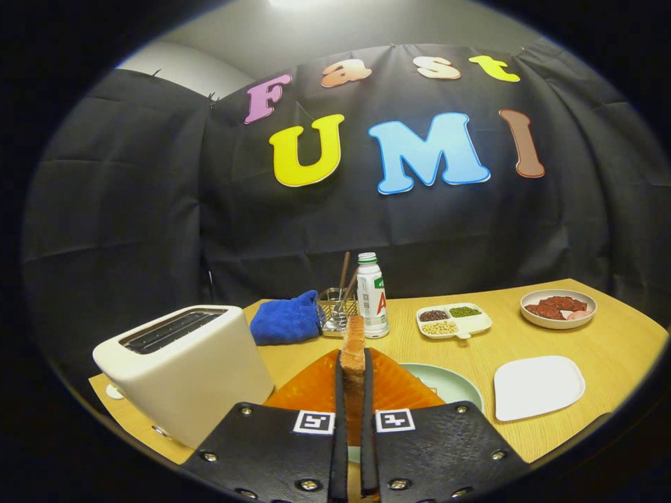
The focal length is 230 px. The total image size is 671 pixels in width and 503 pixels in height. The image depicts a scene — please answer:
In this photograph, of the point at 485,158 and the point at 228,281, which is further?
the point at 228,281

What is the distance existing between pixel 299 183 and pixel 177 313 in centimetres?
67.2

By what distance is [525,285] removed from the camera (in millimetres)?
564

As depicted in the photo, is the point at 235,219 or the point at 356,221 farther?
the point at 235,219

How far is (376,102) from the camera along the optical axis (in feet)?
2.177

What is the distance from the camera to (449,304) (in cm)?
52.6

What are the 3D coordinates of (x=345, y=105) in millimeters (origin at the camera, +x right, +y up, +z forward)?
(22, 647, 713)

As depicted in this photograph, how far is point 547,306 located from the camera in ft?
1.170

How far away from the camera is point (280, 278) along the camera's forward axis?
0.861 meters

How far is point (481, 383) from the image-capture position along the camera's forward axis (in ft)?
0.753

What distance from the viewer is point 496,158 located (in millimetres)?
531

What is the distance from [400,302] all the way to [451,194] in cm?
40.9

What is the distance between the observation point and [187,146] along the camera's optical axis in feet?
2.934

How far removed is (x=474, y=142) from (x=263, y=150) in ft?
2.643

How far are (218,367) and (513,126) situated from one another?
1.018m

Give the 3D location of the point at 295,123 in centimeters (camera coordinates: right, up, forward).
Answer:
(-18.0, 60.9, 79.9)

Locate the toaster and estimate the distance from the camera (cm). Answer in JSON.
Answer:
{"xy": [181, 371], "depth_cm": 14.1}

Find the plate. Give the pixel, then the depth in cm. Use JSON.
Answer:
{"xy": [455, 383], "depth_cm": 22.7}

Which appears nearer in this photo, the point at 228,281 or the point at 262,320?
the point at 262,320
